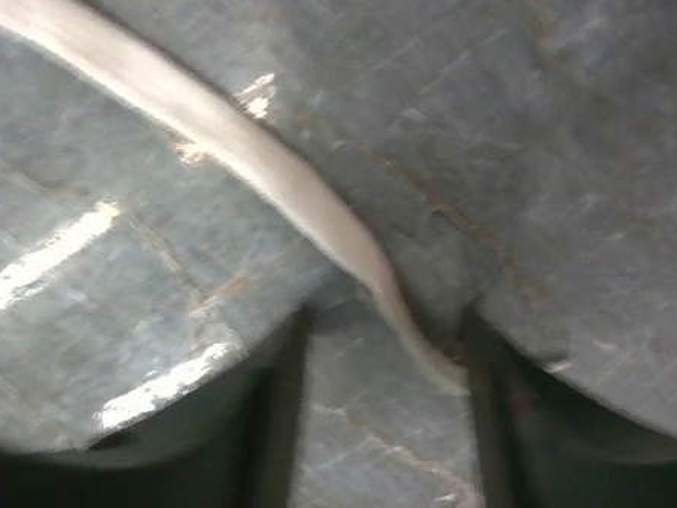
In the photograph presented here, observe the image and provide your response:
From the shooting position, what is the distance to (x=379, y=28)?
110mm

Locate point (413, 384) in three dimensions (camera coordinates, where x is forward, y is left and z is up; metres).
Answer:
(0.164, -0.021, -0.036)

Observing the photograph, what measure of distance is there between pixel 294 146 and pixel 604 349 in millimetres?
95

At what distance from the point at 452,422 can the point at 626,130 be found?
9.6cm

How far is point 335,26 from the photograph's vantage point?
0.11 m

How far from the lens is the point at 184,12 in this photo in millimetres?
112

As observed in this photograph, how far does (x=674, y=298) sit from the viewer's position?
0.454ft

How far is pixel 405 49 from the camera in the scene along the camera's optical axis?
11.1 cm

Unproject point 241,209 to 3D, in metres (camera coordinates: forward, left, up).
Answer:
(0.136, 0.022, 0.010)

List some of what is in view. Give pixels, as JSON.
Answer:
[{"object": "lace", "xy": [215, 120]}]

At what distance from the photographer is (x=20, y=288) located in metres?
0.16

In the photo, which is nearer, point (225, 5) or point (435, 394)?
point (225, 5)

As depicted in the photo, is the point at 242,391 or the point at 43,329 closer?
the point at 242,391

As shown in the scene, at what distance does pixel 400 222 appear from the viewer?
134 mm

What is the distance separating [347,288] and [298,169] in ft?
0.11

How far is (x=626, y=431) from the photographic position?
0.242 ft

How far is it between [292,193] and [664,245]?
0.280 feet

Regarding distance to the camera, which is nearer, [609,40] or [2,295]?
[609,40]
